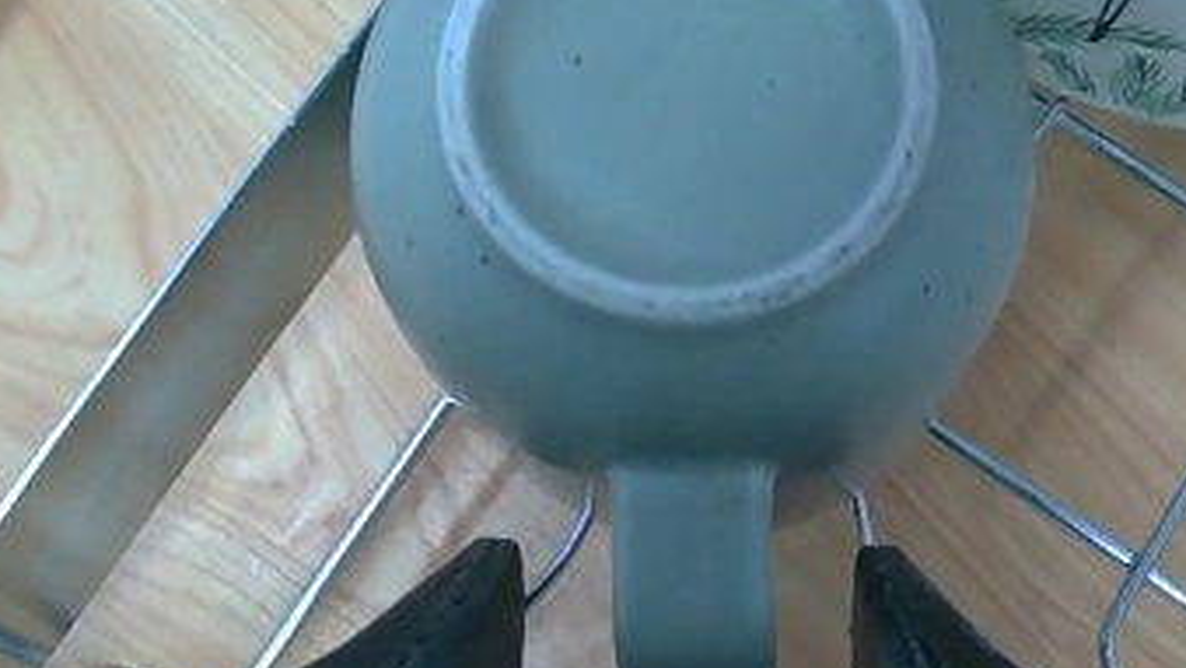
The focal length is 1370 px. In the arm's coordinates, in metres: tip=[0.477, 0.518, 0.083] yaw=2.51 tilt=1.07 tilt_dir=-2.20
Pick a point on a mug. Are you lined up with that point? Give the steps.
Mug: at (694, 131)
Spot straight below the gripper: (682, 579)
Gap right in the image ≈ 0.003 m
Gap up in the image ≈ 0.030 m
Image right, in the arm's axes = (cos(yaw), sin(yaw)) = (cos(2.51), sin(2.51)) = (-0.807, 0.590)
Image up, in the arm's axes = (-sin(yaw), cos(yaw)) = (-0.590, -0.807)
Move = gap right * image right + gap up * image up = 0.003 * (-0.807, 0.590) + 0.030 * (-0.590, -0.807) = (-0.020, -0.022) m
New position = tip + move = (0.477, 0.518) + (-0.020, -0.022) = (0.457, 0.496) m
Length of the move = sqrt((-0.020)^2 + (-0.022)^2) = 0.030 m
Lined up (within 0.02 m)? 0.030 >= 0.02, so no
